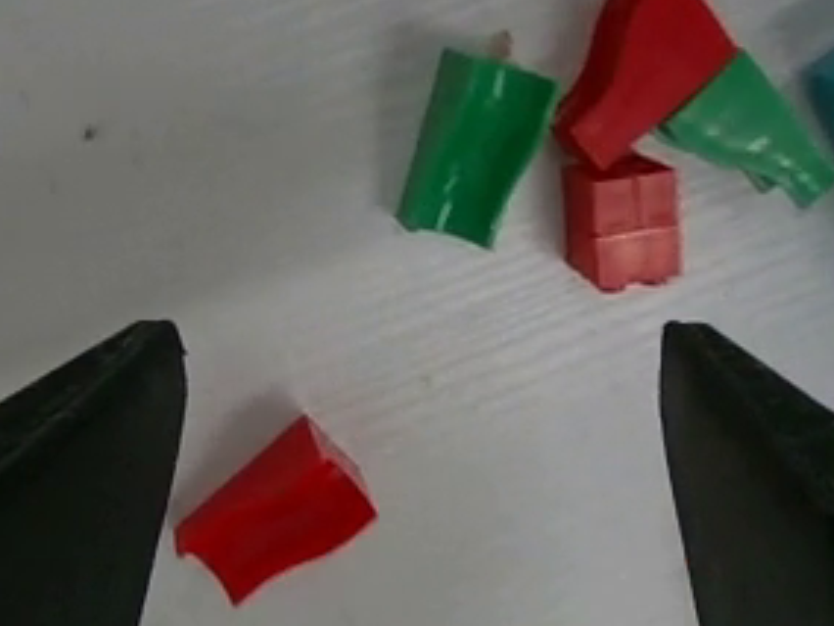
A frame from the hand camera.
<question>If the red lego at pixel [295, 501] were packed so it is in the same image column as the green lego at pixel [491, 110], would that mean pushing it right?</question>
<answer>yes</answer>
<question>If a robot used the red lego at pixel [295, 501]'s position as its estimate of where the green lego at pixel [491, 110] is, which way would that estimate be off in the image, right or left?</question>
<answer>left</answer>
